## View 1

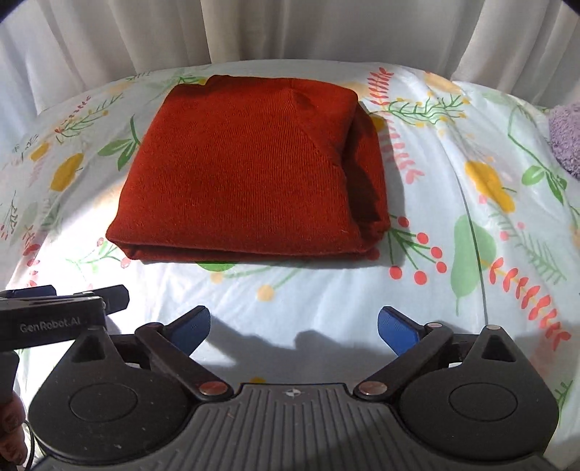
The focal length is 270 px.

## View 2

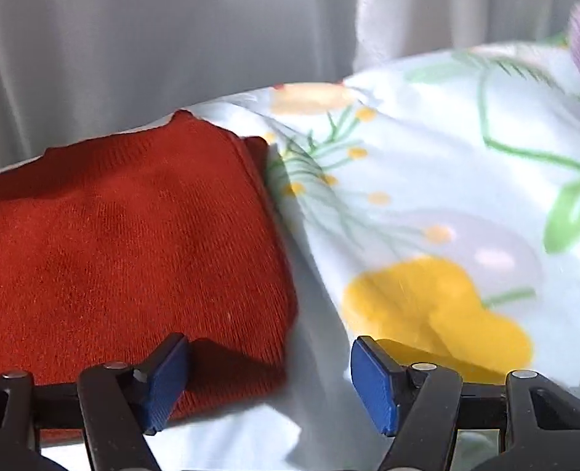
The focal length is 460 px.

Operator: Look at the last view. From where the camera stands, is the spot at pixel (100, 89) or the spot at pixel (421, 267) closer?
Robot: The spot at pixel (421, 267)
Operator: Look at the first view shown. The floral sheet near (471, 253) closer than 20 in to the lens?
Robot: Yes
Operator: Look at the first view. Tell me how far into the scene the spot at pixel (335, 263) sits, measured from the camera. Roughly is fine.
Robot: 8 in
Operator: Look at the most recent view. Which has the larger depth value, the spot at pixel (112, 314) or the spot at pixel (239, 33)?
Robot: The spot at pixel (239, 33)
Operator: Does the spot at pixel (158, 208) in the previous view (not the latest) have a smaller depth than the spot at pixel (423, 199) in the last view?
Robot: Yes
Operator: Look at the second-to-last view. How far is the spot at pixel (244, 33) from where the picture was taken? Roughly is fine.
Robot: 14 in
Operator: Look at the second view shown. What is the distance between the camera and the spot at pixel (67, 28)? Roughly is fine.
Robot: 13 in
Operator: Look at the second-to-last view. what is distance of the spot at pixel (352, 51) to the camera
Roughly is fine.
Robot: 15 in
